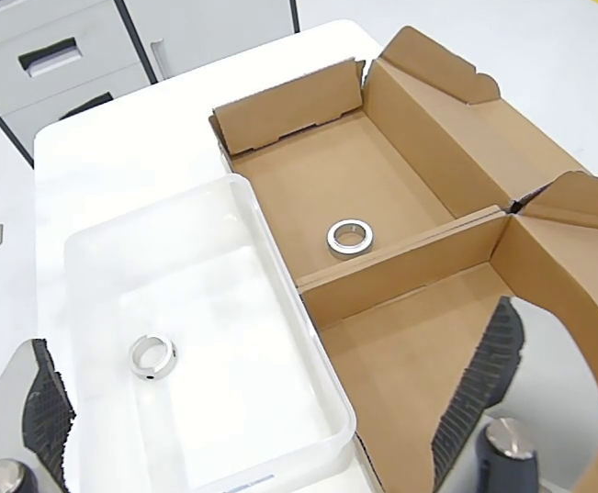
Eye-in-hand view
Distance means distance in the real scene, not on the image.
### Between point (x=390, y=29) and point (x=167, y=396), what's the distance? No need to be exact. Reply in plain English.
The vector from point (x=390, y=29) to point (x=167, y=396) has a length of 87 in.

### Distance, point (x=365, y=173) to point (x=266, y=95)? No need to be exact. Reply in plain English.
As the crow flies, point (x=365, y=173) to point (x=266, y=95) is 7 in.

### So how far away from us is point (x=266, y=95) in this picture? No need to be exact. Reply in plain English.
In this image, the depth of point (x=266, y=95) is roughly 24 in.

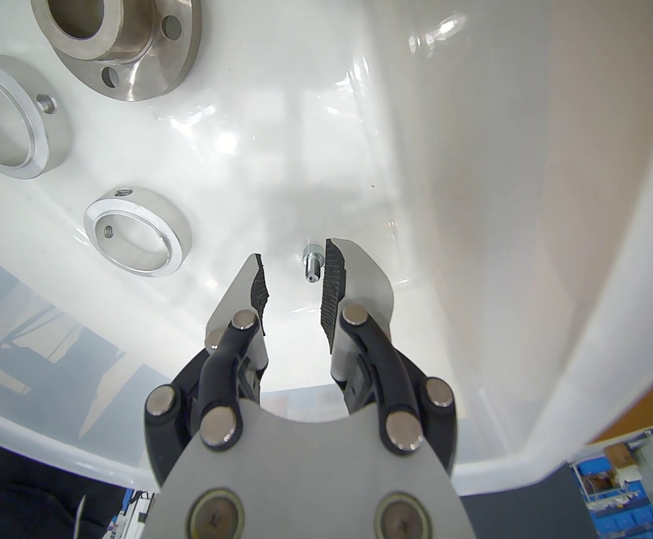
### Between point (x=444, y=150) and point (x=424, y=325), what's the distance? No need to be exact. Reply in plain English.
The vector from point (x=444, y=150) to point (x=424, y=325) has a length of 5 in.

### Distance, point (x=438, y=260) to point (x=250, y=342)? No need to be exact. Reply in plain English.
As the crow flies, point (x=438, y=260) to point (x=250, y=342) is 4 in.

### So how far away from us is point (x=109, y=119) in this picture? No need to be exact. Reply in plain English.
In this image, the depth of point (x=109, y=119) is roughly 4 in.

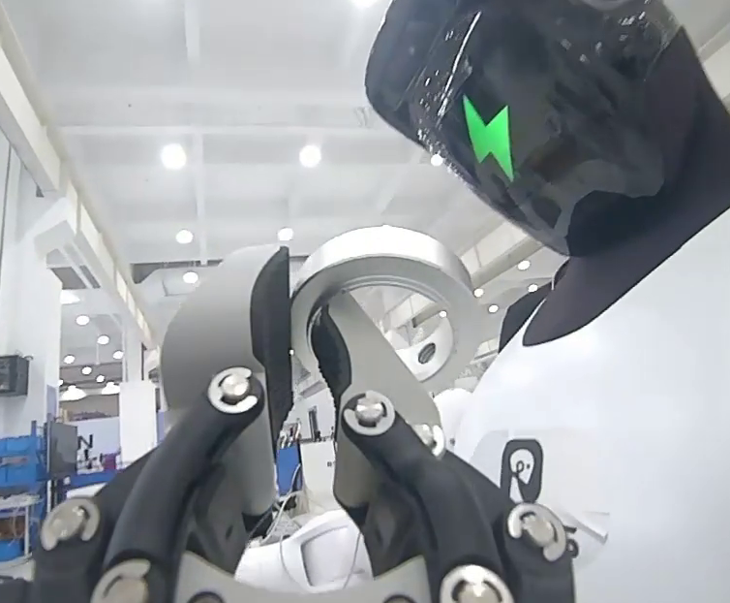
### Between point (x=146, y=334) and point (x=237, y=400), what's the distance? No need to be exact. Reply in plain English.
The vector from point (x=146, y=334) to point (x=237, y=400) has a length of 357 in.

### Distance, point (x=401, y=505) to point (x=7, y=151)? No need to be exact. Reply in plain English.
As the crow flies, point (x=401, y=505) to point (x=7, y=151) is 257 in.

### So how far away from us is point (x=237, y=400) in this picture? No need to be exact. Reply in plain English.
In this image, the depth of point (x=237, y=400) is roughly 3 in.

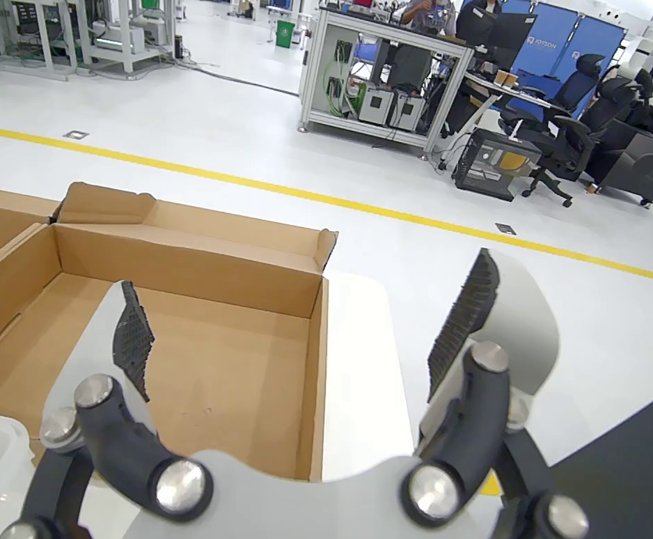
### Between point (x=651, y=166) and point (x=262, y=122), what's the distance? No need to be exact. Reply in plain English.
The vector from point (x=651, y=166) to point (x=262, y=122) has a length of 155 in.

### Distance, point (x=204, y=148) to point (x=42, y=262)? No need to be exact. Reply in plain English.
As the crow flies, point (x=204, y=148) to point (x=42, y=262) is 86 in.

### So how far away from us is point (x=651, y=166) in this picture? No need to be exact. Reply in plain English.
In this image, the depth of point (x=651, y=166) is roughly 130 in.

